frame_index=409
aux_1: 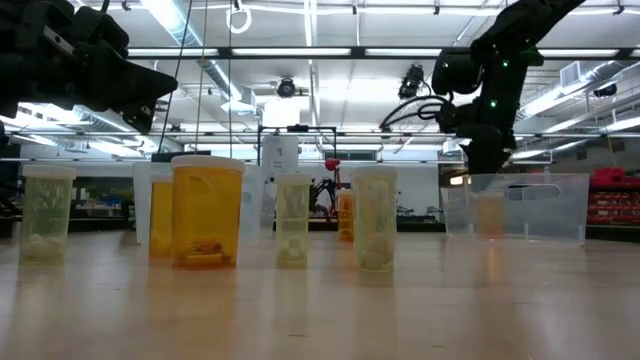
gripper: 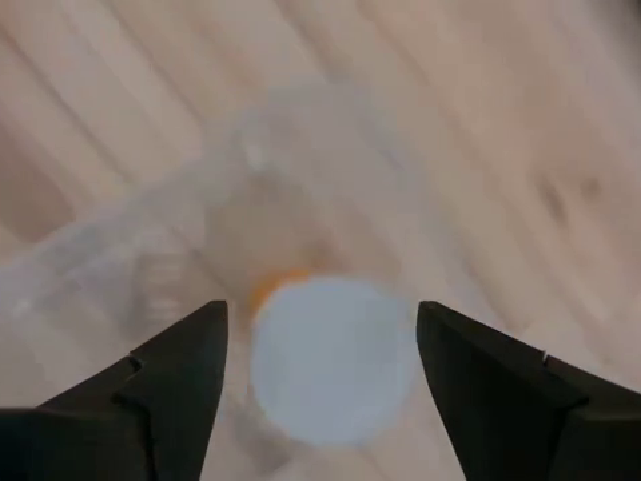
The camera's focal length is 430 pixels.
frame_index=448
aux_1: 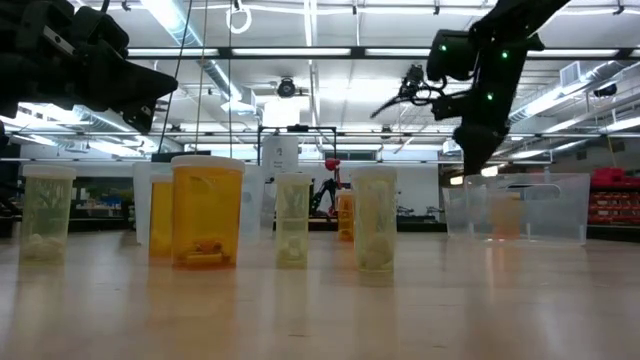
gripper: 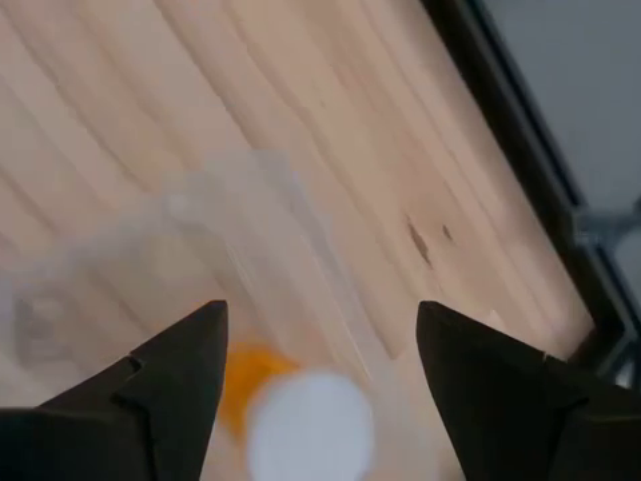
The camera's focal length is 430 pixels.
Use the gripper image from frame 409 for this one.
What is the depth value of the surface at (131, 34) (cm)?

I'd estimate 17.2 centimetres.

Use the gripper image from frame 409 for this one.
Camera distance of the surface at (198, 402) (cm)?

Roughly 8.0 centimetres from the viewpoint.

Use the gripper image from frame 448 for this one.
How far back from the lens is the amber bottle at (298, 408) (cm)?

It's 14.3 centimetres away.

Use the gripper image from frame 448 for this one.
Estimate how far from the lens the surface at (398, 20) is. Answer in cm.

Depth: 25.5 centimetres.

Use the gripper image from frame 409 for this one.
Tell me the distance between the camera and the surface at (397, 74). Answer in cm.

Its depth is about 19.5 centimetres.

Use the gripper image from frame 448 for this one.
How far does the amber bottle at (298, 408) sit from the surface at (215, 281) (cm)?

8.1 centimetres

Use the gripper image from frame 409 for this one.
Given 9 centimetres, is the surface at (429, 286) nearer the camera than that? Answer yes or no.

no

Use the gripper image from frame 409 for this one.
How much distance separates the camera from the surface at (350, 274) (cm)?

Looks like 19.4 centimetres.

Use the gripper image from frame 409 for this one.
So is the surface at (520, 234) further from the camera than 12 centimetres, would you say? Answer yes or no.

yes

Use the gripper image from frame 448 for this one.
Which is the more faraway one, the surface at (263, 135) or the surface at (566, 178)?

The surface at (566, 178) is farther.

